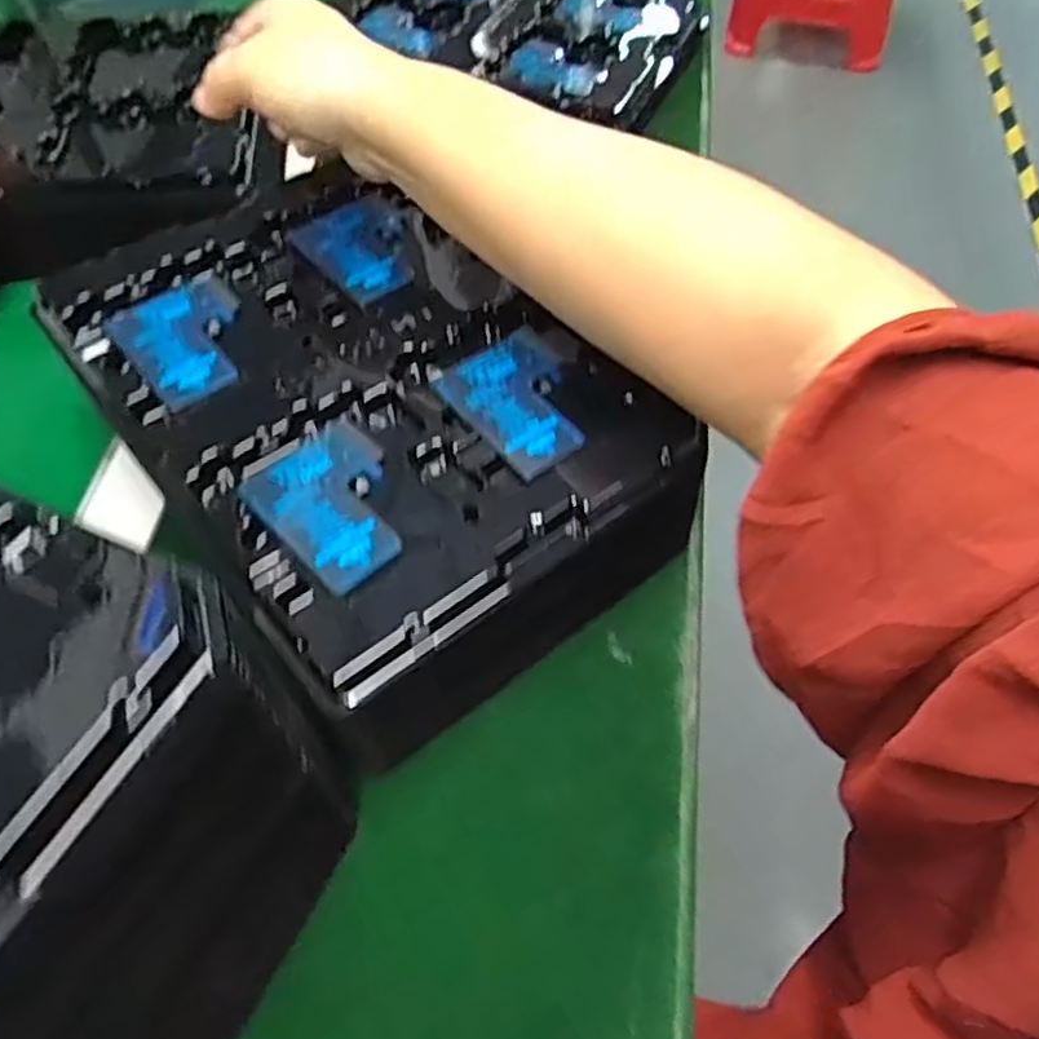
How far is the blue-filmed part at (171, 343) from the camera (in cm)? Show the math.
Endpoints: (124, 356), (238, 302)
True size ≈ 6.2 cm
Size in pixels = √((238 − 124)² + (356 − 302)²) = 126 px
Focal length ≈ 800 px
Distance from the camera = focal length × true size ÷ size in pixels = 800 × 6.2 ÷ 126 = 39.4 cm
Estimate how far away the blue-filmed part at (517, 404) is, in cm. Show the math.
Endpoints: (480, 351), (556, 465)
True size ≈ 6.5 cm
Size in pixels = √((556 − 480)² + (465 − 351)²) = 137 px
Distance from the camera = focal length × true size ÷ size in pixels = 800 × 6.5 ÷ 137 = 38.0 cm
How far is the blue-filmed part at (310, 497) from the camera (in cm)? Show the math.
Endpoints: (289, 446), (382, 569)
True size ≈ 6.6 cm
Size in pixels = √((382 − 289)² + (569 − 446)²) = 154 px
Distance from the camera = focal length × true size ÷ size in pixels = 800 × 6.6 ÷ 154 = 34.3 cm
